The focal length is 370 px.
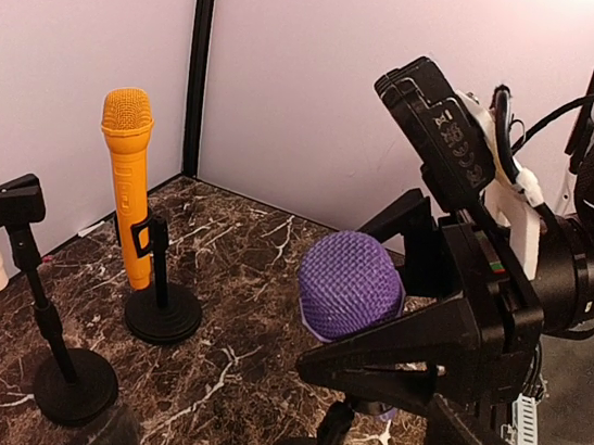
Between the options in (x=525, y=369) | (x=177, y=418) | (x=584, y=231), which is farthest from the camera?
(x=177, y=418)

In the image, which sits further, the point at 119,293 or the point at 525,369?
the point at 119,293

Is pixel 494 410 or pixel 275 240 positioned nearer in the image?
pixel 494 410

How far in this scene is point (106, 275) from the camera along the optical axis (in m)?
0.542

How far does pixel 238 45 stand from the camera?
0.762 meters

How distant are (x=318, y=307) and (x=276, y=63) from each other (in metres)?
0.713

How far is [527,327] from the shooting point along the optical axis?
11.7 centimetres

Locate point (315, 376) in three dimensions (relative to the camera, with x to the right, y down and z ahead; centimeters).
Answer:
(0.9, 6.9, 15.9)

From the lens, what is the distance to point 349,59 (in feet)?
2.276

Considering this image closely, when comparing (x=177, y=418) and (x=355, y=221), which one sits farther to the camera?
(x=355, y=221)

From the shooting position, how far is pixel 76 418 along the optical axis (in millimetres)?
323

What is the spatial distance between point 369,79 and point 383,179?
21.2 centimetres

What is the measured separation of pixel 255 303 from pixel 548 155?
24.45 inches

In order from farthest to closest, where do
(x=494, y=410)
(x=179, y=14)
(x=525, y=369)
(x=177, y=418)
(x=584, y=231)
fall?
(x=179, y=14) > (x=494, y=410) > (x=177, y=418) > (x=584, y=231) > (x=525, y=369)

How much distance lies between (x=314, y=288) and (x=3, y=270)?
0.270m

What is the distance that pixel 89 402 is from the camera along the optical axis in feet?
1.129

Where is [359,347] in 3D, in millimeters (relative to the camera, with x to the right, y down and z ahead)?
(25, 49, 141)

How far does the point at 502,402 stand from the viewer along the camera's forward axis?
5.49 inches

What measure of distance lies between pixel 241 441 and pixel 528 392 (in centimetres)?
45.3

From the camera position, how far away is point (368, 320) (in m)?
0.146

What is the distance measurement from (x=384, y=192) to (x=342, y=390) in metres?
0.673

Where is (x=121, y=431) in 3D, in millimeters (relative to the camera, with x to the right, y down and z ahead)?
(-45, 54, 78)

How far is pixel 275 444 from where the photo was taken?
36.9 centimetres
